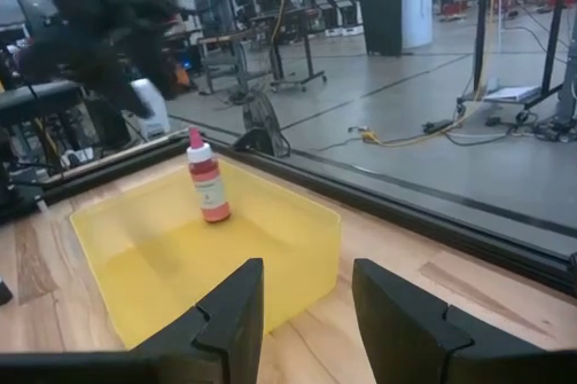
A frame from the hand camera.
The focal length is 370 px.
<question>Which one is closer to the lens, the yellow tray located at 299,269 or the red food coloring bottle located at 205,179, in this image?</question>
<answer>The yellow tray</answer>
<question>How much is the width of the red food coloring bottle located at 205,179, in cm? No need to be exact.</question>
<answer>About 3 centimeters</answer>
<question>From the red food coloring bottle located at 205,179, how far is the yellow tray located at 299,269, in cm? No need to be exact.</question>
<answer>About 20 centimeters</answer>
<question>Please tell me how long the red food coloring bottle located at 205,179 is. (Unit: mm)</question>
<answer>About 114 millimeters</answer>
